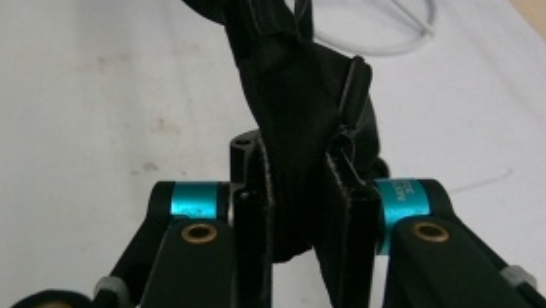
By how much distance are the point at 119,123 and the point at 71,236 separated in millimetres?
80

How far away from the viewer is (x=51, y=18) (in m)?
0.314

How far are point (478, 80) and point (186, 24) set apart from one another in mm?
232

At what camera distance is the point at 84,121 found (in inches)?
10.49

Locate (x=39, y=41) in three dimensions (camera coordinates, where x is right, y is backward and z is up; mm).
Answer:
(-172, -299, 83)

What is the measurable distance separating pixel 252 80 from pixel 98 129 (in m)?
0.210

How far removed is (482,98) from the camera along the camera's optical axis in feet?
1.074

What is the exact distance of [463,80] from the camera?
33.5 cm

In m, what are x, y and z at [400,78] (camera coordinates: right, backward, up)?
(0.096, -0.327, 0.057)

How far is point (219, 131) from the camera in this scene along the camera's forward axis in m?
0.277

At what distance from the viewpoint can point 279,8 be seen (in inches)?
3.46

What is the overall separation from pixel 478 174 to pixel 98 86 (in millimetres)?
261

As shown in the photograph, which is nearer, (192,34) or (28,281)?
(28,281)

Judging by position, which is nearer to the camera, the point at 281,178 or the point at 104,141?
the point at 281,178

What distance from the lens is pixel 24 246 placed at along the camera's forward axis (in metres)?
0.219

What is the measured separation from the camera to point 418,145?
294 millimetres

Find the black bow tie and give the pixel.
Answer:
(270, 41)

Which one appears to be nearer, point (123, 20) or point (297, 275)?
point (297, 275)
